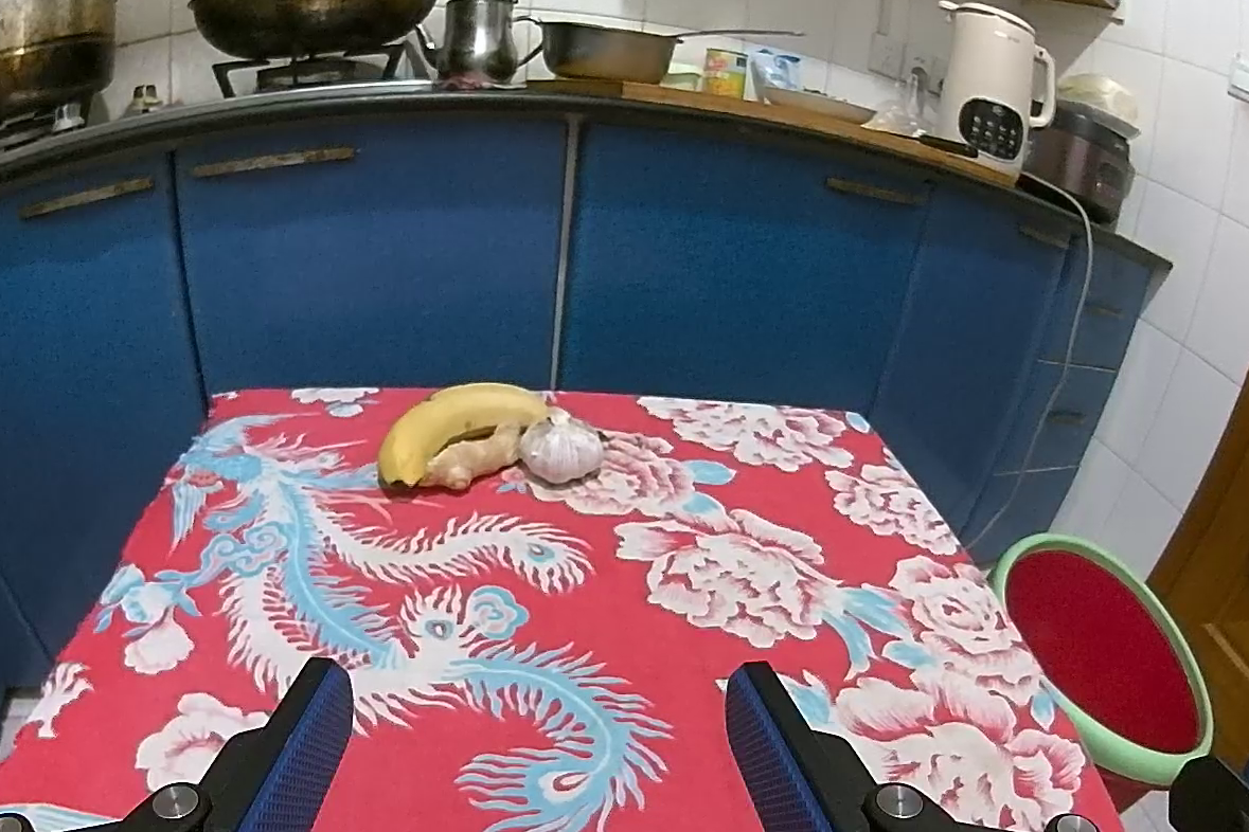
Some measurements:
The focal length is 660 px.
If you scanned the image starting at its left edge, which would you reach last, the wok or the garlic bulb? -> the garlic bulb
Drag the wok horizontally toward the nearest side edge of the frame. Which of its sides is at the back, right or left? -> right
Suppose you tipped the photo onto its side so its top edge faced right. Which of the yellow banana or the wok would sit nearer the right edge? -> the wok
